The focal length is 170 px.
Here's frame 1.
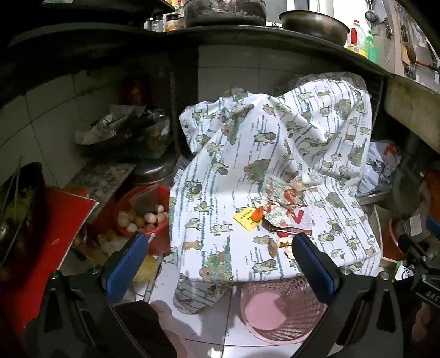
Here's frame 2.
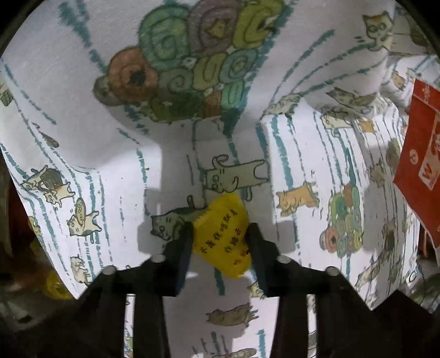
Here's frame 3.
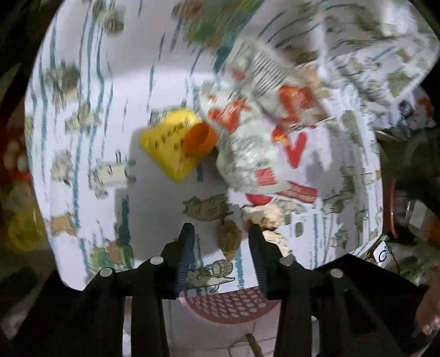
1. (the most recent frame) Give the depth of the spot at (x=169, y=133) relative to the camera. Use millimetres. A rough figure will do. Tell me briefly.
Estimated at 154 mm.
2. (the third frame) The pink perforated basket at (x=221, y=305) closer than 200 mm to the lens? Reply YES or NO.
NO
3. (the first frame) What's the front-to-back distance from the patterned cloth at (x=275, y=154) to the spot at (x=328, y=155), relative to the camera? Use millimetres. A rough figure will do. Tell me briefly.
84 mm behind.
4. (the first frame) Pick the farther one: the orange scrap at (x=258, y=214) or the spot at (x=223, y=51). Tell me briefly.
Probably the spot at (x=223, y=51).
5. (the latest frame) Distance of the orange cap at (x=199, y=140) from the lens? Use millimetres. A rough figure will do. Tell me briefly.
Somewhere near 146 mm.
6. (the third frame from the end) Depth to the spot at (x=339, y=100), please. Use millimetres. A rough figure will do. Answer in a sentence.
That's 365 mm.
